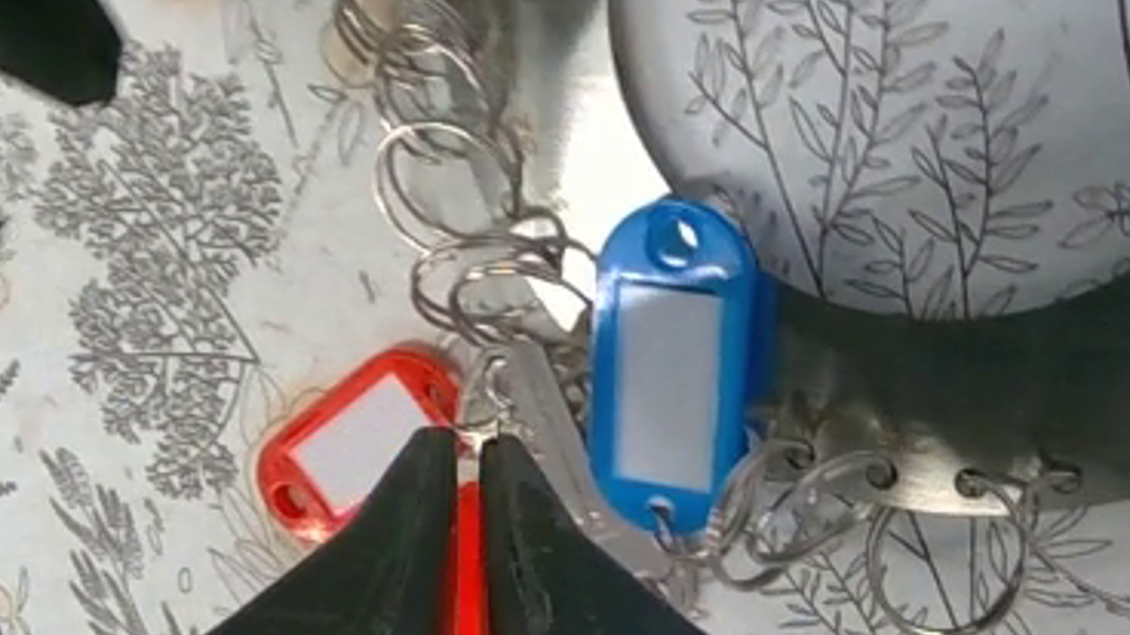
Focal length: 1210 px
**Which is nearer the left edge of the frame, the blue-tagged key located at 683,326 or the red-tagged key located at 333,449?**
the red-tagged key

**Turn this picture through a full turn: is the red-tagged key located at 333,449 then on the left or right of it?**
left

